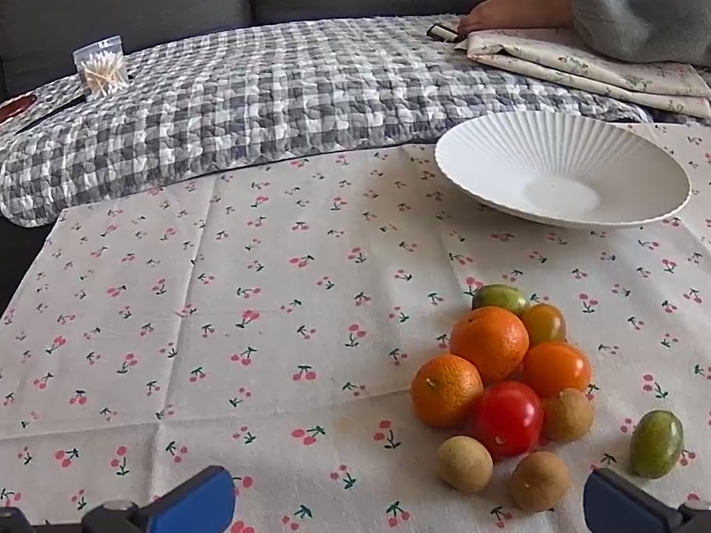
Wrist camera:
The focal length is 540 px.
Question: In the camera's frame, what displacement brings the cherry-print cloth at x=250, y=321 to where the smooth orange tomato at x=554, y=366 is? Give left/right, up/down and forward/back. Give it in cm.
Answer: right: 19, then down: 3, then back: 7

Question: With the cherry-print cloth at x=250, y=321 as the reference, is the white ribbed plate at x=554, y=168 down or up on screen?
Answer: up

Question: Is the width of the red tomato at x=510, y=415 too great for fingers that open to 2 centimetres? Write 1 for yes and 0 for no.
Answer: 1

